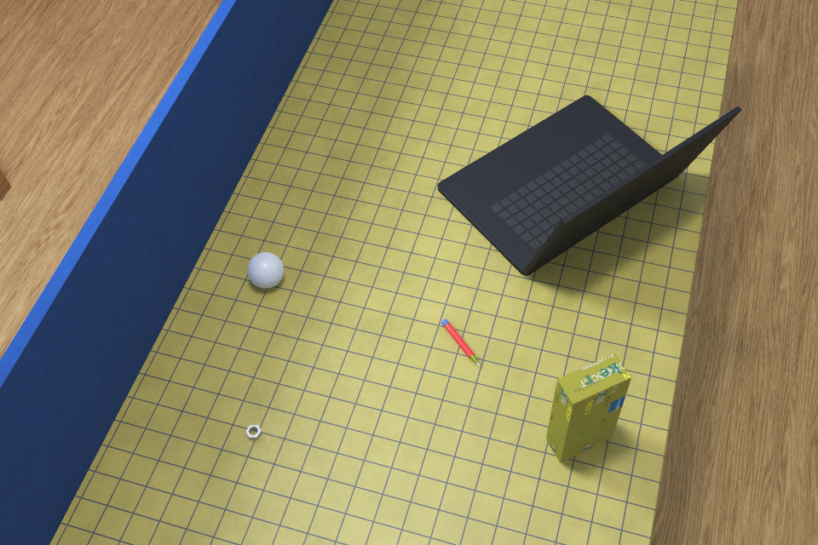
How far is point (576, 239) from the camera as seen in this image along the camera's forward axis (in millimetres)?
1480

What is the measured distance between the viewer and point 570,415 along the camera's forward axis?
3.878 feet

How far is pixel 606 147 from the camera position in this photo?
5.291 feet

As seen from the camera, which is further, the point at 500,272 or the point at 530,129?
the point at 530,129

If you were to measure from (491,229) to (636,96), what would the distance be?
1.341 feet

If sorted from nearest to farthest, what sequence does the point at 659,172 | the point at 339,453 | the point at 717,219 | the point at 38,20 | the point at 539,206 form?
the point at 339,453 < the point at 659,172 < the point at 539,206 < the point at 717,219 < the point at 38,20

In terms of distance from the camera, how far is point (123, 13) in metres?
3.02

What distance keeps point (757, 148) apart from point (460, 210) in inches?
54.08

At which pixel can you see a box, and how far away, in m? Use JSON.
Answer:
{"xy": [587, 407], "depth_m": 1.186}

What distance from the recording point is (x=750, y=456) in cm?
208.1

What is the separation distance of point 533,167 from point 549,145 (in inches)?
2.27

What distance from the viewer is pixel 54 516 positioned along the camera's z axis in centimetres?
126.6

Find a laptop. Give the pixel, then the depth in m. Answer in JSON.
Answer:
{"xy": [564, 180], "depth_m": 1.575}

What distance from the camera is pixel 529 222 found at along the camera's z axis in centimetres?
152.8

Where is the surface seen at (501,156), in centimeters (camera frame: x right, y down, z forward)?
(15.9, -19.9, 161.3)

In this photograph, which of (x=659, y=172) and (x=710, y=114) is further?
(x=710, y=114)

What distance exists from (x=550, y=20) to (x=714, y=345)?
90.8cm

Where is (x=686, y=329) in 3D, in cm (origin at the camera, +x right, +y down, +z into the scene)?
(67.0, 13.9, 227.1)

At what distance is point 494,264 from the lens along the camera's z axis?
1500mm
